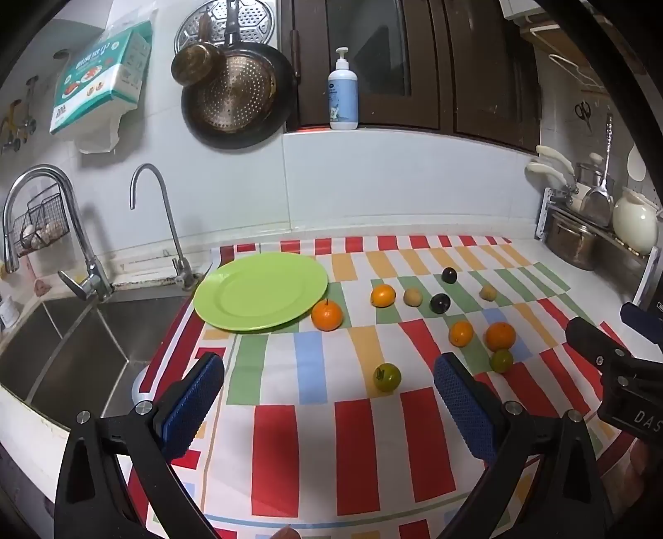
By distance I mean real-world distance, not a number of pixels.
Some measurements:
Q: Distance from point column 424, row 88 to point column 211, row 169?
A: Around 51.6 cm.
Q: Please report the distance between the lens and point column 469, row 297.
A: I'd say 36.8 cm.
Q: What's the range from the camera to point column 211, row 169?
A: The depth is 44.3 cm.
